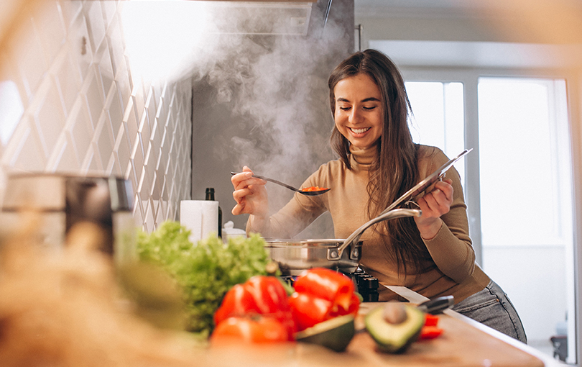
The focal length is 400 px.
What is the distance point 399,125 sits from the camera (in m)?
1.55

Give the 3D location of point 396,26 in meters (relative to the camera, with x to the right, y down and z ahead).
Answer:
(0.81, -1.20, 3.09)

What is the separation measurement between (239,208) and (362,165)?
1.88 ft

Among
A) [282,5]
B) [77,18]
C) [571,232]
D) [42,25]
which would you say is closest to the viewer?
[42,25]

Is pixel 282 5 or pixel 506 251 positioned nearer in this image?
pixel 282 5

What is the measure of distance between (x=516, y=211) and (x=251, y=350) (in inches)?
164

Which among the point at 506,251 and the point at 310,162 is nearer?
the point at 310,162

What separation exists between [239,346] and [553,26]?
371 centimetres

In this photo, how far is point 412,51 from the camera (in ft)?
10.6

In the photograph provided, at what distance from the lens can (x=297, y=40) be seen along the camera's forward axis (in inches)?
80.5

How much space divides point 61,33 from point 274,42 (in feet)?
4.76

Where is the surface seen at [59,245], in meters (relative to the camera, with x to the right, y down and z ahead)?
(-0.25, 0.07, 0.44)

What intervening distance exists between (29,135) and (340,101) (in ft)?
3.96

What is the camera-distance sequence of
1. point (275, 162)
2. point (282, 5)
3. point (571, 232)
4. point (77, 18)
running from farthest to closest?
point (571, 232) > point (275, 162) > point (282, 5) > point (77, 18)

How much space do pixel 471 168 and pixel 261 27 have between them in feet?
8.86

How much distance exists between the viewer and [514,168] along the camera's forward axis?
12.7 feet

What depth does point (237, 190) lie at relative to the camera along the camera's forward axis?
1.46m

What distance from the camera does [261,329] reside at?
18.7 inches

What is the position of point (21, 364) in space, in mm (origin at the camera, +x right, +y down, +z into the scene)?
(-260, 175, 390)

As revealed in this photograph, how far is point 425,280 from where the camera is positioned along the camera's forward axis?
1.37 meters

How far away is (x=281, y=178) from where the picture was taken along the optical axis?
2.11 meters

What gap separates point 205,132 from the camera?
6.99 feet

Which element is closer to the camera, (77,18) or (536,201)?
(77,18)
